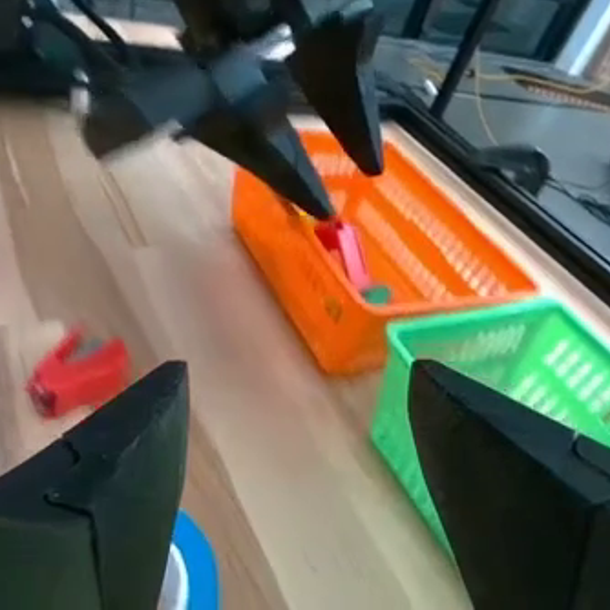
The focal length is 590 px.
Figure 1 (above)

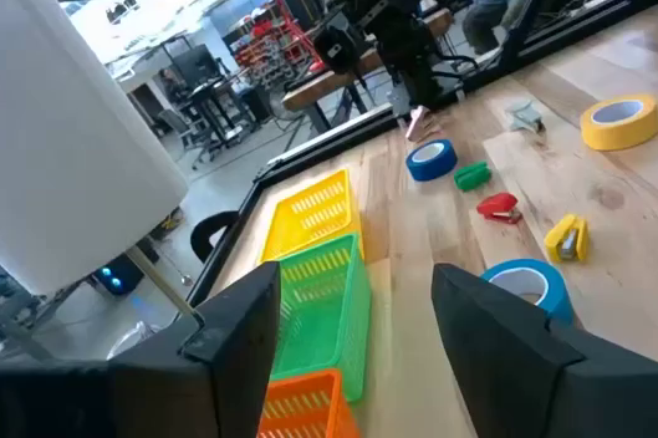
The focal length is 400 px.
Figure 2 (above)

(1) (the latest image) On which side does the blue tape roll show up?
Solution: Right.
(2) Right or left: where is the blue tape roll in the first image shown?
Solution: Left.
